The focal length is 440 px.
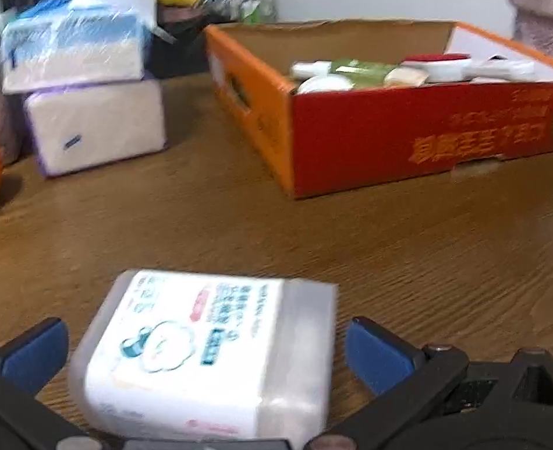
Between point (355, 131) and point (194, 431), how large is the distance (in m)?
0.196

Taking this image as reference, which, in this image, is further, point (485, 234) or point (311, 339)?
point (485, 234)

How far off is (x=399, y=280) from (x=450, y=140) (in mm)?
128

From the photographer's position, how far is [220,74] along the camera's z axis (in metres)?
0.379

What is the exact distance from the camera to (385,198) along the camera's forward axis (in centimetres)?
27.8

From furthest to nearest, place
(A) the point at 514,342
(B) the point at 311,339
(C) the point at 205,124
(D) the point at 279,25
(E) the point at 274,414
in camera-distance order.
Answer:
1. (D) the point at 279,25
2. (C) the point at 205,124
3. (A) the point at 514,342
4. (B) the point at 311,339
5. (E) the point at 274,414

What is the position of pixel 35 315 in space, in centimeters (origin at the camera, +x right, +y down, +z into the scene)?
(-11.9, 4.7, 19.0)

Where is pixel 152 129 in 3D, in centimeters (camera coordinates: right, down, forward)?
(-9.3, -7.2, 31.5)

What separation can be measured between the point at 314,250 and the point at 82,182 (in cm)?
17.5

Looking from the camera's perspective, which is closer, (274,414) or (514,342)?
(274,414)

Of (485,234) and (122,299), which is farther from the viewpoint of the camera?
(485,234)

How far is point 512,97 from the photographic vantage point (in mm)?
286

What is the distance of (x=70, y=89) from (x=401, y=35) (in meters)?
0.385

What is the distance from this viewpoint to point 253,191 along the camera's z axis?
0.284 m

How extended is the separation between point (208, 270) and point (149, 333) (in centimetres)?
8.9

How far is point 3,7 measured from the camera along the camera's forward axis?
0.290m

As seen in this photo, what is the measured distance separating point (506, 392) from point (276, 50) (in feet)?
1.394

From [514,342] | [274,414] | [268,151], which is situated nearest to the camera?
[274,414]

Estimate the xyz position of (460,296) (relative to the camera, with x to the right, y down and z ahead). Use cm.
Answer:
(9.6, 3.6, 20.8)

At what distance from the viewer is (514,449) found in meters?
0.056

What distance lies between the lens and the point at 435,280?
0.217m

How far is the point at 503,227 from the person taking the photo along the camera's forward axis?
0.255 metres

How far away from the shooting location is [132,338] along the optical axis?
13.2cm
